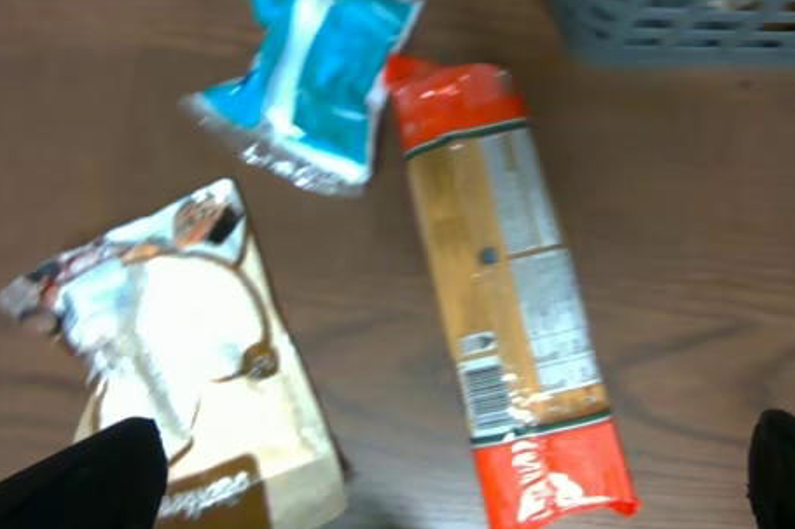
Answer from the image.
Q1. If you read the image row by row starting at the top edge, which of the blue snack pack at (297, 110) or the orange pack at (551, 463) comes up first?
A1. the blue snack pack

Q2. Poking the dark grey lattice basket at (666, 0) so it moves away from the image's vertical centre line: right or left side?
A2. left

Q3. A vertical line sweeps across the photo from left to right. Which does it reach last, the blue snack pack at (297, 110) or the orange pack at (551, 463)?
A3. the orange pack

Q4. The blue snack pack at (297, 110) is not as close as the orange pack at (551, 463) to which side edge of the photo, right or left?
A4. right

